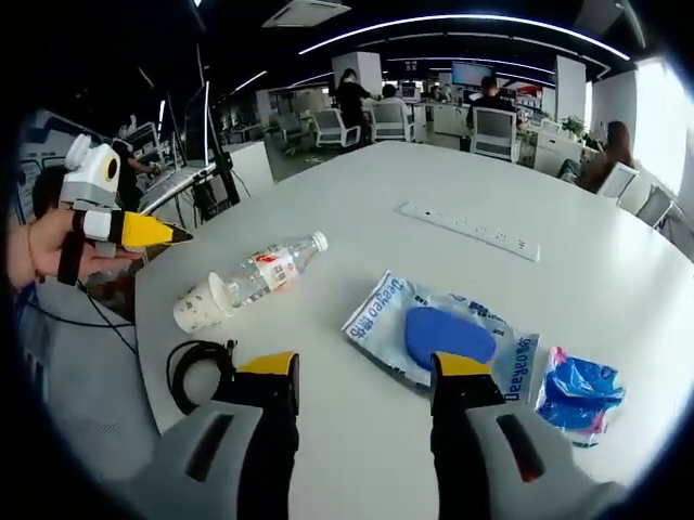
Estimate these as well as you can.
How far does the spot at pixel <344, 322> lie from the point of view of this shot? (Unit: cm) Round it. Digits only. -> 27
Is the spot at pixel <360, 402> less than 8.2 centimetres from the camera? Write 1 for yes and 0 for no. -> 0
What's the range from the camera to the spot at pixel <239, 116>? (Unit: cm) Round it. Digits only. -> 405
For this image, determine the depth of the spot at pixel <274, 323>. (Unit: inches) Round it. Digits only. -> 11
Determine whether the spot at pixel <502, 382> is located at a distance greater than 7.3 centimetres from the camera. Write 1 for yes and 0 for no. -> 1
